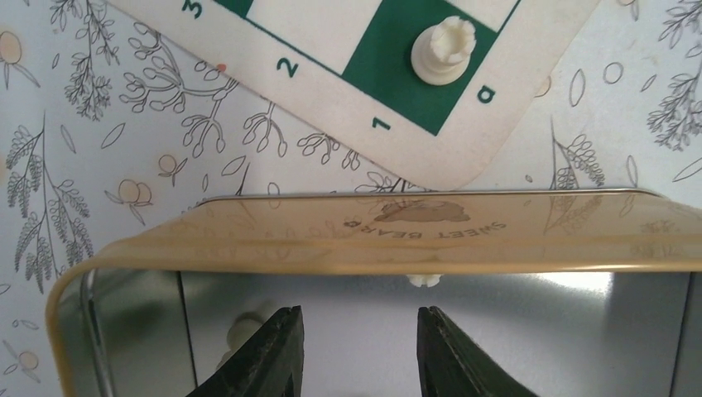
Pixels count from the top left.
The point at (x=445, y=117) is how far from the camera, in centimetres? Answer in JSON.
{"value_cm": 11.9}
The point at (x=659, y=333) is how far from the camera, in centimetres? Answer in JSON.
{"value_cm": 12.5}
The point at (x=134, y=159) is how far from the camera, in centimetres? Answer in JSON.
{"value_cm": 13.5}
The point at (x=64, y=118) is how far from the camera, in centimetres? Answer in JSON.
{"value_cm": 13.4}
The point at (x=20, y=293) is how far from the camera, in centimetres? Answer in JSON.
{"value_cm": 15.3}
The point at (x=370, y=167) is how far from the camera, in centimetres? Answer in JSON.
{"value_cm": 12.7}
